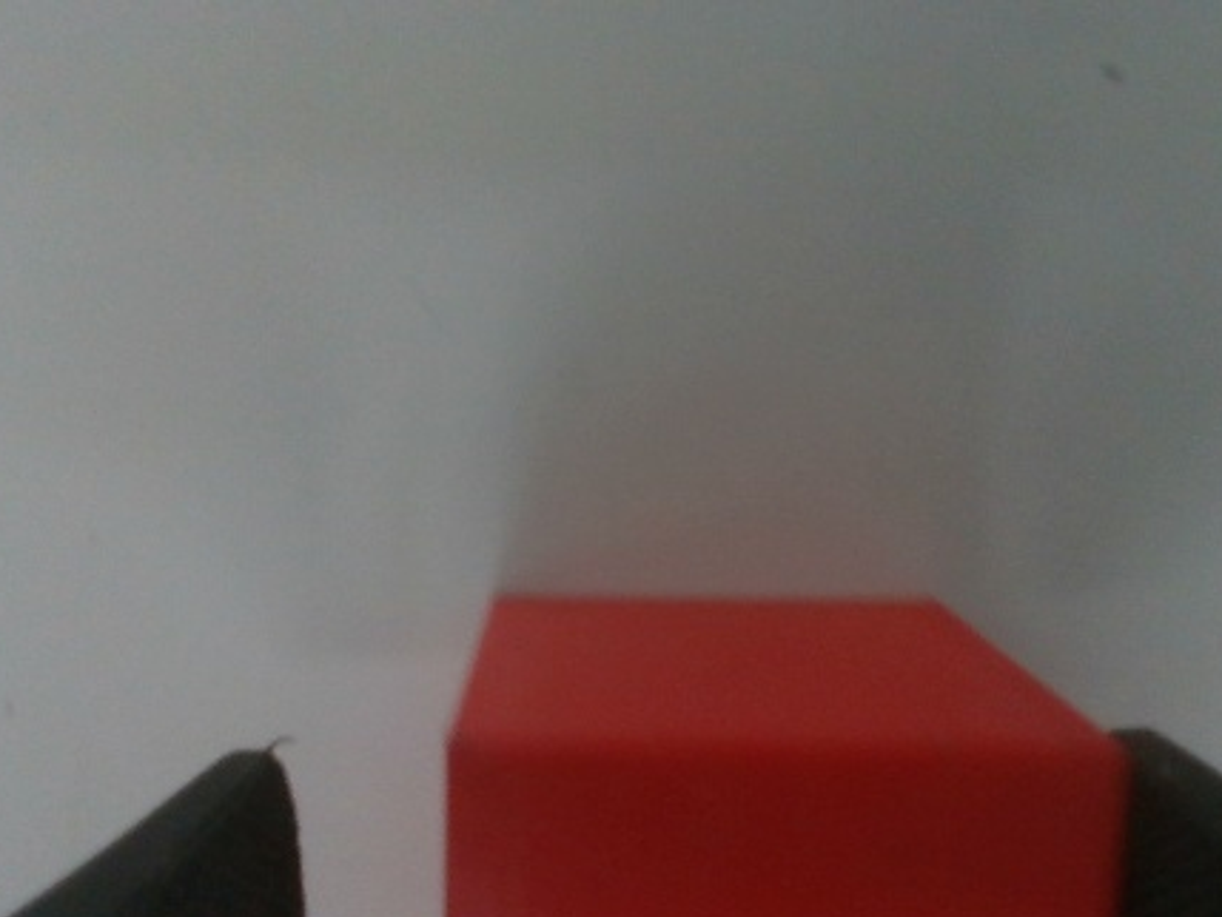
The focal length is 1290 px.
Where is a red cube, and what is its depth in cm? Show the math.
Position in the image: (773, 813)
Edge pixels: (448, 811), (1123, 811)
Size in pixels = 1123 − 448 = 675 px
Physical size ≈ 5.7 cm
Depth = focal length × physical size / size in pixels = 1290 × 5.7 / 675 = 10.9 cm
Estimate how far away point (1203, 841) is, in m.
0.095
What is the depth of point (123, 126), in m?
0.143
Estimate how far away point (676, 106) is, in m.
0.145
